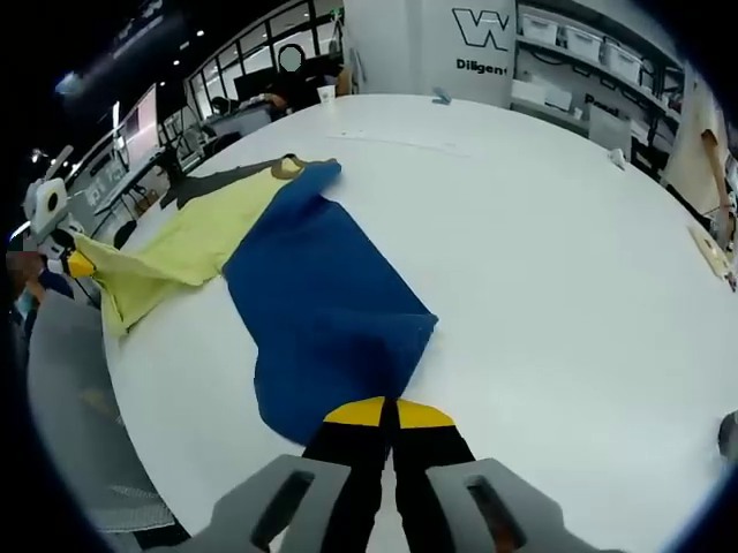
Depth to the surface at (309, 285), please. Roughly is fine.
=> roughly 19 cm
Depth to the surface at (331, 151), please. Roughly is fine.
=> roughly 38 cm
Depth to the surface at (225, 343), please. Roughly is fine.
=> roughly 17 cm
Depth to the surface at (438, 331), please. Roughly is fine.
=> roughly 17 cm
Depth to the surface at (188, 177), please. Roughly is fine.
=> roughly 43 cm
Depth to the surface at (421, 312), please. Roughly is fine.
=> roughly 17 cm
